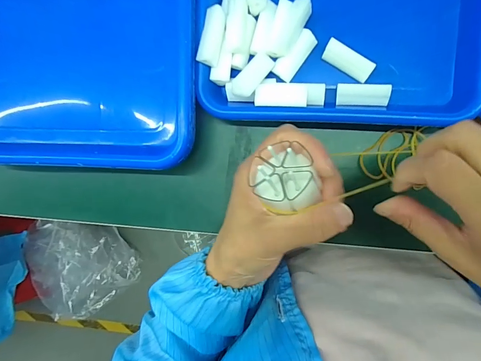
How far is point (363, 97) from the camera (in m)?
0.26
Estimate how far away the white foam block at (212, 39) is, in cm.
26.6
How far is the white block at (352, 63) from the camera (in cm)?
26.9
